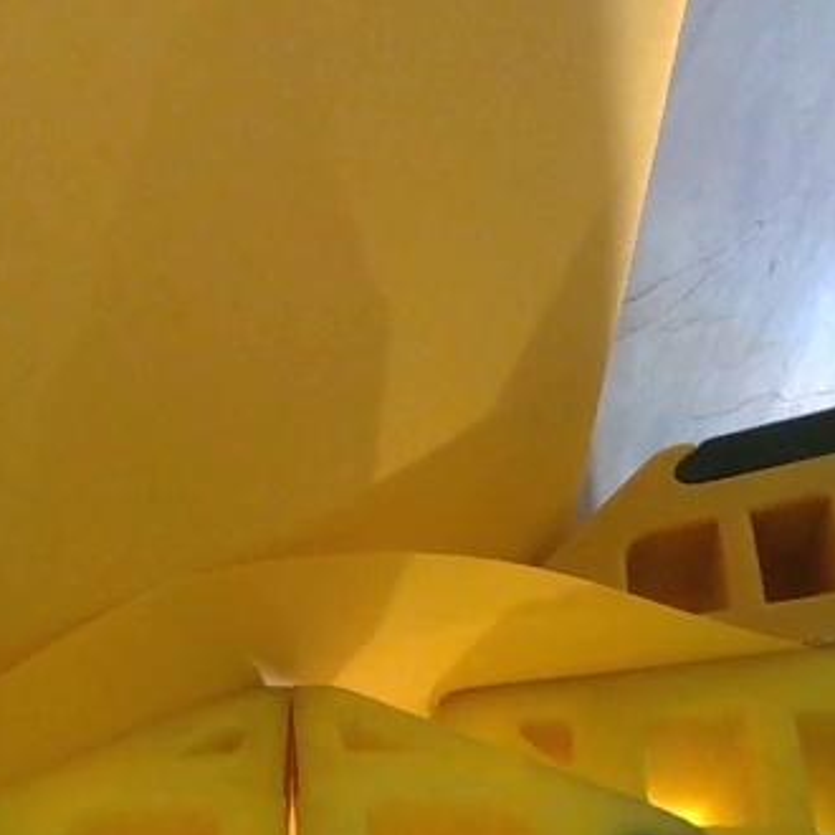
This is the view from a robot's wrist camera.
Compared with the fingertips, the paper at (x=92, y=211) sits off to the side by 12 millimeters to the left.
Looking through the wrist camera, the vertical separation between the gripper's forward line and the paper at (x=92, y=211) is 54 millimeters up.
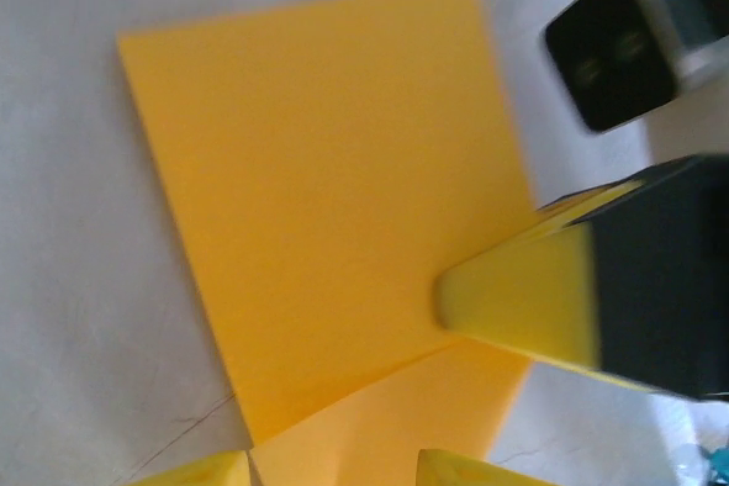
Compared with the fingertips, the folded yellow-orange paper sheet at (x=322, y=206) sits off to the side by 2 millimeters to the left.
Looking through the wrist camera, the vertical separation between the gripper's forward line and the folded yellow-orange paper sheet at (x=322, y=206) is 34 millimeters up.
